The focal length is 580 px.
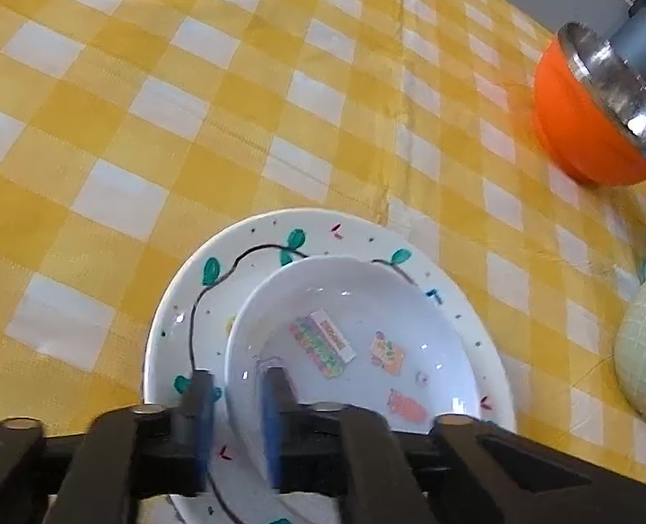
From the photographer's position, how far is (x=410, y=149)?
29.8 centimetres

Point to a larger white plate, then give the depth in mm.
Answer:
[211, 286], 178 mm

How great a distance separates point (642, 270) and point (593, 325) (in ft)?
0.355

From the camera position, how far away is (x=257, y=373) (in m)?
0.170

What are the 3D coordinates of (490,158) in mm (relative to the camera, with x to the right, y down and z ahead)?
(101, -60, 335)

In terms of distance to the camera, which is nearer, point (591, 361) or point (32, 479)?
point (32, 479)

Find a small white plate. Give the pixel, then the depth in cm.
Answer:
(352, 340), 19.6 cm

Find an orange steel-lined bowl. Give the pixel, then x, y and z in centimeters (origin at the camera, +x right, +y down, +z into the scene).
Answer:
[586, 122], at (16.6, -8.4, 33.0)

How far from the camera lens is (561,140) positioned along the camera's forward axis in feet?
1.173

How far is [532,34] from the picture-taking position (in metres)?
0.500

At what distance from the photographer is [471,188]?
12.15 inches

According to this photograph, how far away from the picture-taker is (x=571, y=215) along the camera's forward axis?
0.357 m

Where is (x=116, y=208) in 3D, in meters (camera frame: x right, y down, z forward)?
(-0.072, -0.019, 0.195)

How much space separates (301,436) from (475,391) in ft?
0.387

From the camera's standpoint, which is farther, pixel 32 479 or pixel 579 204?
pixel 579 204

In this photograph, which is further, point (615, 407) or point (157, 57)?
point (615, 407)

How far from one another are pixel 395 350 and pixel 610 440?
0.526ft

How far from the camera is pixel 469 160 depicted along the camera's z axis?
322mm

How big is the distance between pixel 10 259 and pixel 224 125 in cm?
11.0

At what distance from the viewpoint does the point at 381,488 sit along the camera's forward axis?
7.7 centimetres
